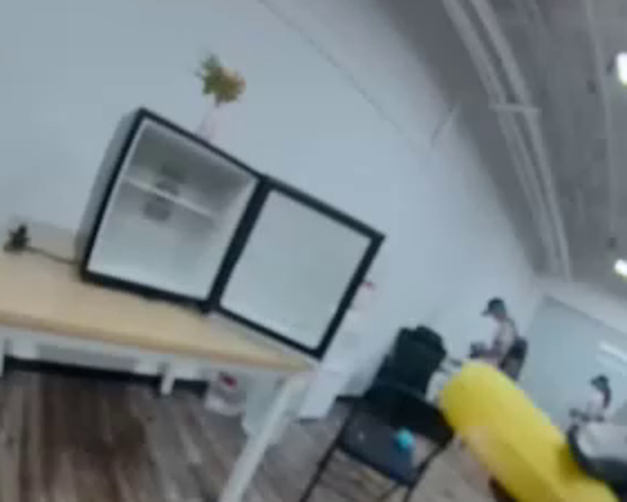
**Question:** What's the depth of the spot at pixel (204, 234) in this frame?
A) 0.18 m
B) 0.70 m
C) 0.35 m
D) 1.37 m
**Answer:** D)

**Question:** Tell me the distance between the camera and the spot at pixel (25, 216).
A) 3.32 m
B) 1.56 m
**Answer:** B)

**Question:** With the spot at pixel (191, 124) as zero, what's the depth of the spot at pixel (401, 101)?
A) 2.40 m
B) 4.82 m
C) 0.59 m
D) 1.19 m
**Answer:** D)

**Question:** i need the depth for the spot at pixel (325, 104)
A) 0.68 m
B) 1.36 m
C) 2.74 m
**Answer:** C)

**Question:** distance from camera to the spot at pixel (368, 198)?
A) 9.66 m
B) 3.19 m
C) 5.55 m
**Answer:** B)

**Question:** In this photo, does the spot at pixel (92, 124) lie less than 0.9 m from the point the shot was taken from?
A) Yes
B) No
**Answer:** B)

